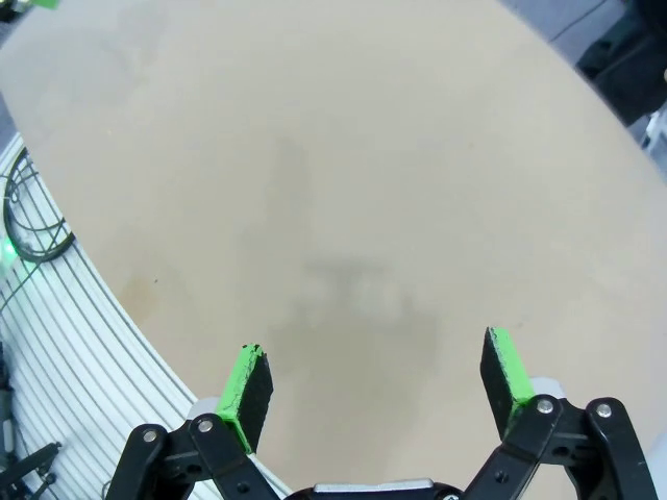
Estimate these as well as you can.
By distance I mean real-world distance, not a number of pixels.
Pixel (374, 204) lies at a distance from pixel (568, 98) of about thirty centimetres.
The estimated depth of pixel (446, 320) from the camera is thirty-seven centimetres.
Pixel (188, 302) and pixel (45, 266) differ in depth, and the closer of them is pixel (188, 302).
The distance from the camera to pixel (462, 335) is thirty-seven centimetres.
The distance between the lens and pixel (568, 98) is forty centimetres.
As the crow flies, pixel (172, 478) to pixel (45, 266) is sixty-two centimetres.
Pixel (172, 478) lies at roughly eight centimetres from the camera.
